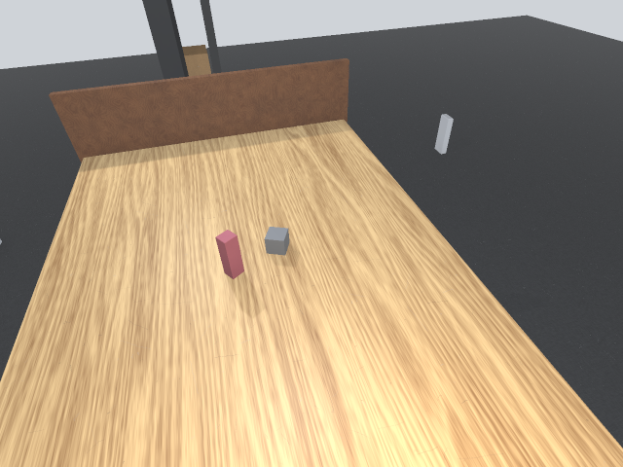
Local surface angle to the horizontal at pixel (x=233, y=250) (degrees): 90
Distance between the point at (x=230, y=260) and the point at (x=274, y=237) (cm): 9.9
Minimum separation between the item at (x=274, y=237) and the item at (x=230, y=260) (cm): 5.9
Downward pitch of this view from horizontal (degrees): 40
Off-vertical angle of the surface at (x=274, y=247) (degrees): 0
